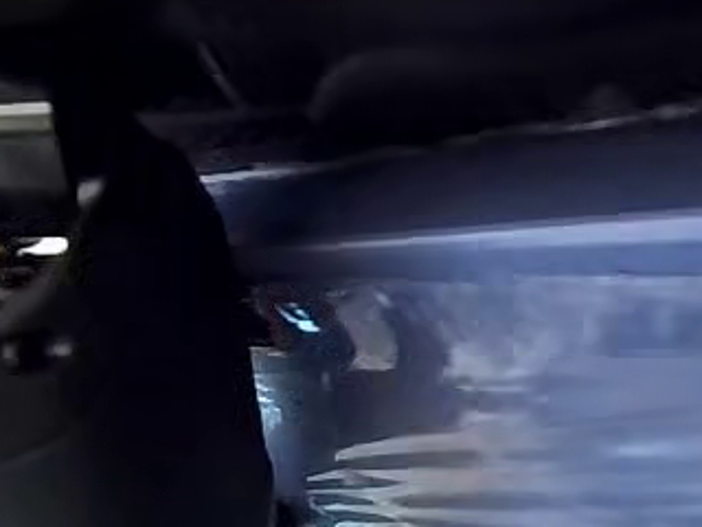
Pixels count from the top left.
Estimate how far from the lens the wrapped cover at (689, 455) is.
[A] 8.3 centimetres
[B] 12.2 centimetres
[A] 8.3 centimetres
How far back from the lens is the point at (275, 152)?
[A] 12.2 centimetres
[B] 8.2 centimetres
[B] 8.2 centimetres
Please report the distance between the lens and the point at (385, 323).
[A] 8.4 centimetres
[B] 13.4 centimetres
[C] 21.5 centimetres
[A] 8.4 centimetres
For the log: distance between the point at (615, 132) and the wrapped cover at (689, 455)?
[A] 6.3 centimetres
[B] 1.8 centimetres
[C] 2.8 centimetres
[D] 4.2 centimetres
[D] 4.2 centimetres
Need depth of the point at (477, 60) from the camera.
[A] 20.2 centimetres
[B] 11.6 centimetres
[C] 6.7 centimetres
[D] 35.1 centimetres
[C] 6.7 centimetres
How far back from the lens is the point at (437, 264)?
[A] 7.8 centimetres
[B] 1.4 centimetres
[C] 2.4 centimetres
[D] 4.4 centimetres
[A] 7.8 centimetres
